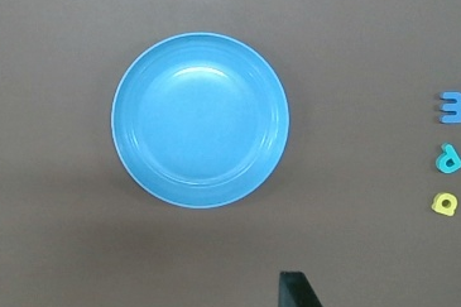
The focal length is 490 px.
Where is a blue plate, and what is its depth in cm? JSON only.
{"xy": [201, 110], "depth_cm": 56.2}
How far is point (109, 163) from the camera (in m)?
0.574
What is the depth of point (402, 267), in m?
0.579
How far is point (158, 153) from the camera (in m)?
0.562
